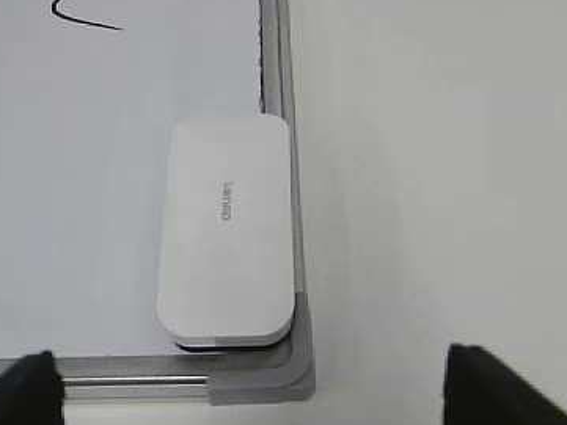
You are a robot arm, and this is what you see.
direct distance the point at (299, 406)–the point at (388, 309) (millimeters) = 66
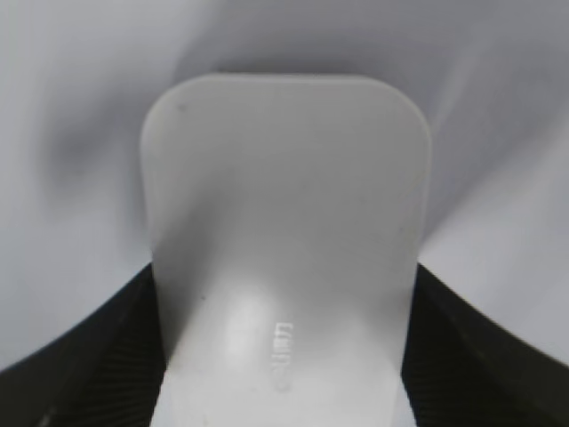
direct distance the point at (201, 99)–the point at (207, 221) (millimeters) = 30
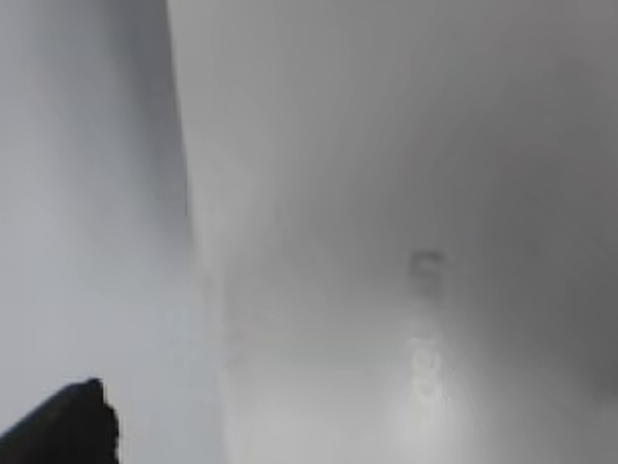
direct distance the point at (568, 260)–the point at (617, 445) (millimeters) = 32
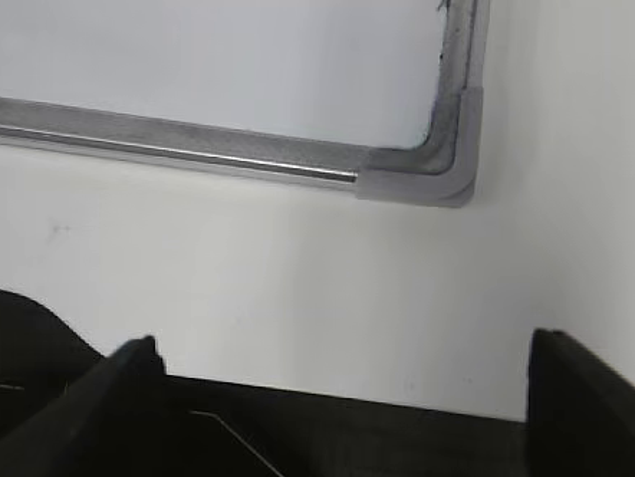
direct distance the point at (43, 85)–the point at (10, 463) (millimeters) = 243
